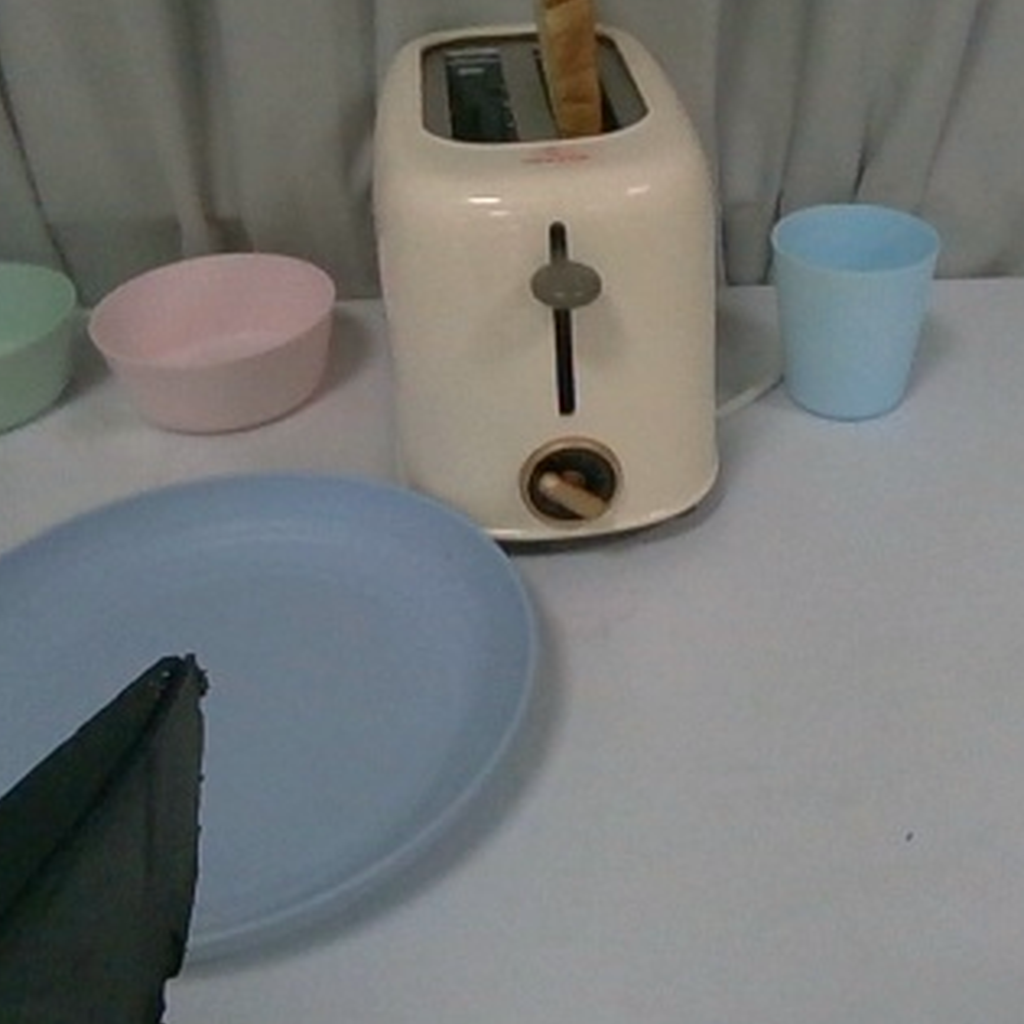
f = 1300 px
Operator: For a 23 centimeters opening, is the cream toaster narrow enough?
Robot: yes
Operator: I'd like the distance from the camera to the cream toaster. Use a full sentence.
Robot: In this image, the depth of the cream toaster is roughly 46.6 centimeters.
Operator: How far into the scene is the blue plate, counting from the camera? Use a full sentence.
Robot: In camera coordinates, the blue plate has a depth of 49.2 centimeters.
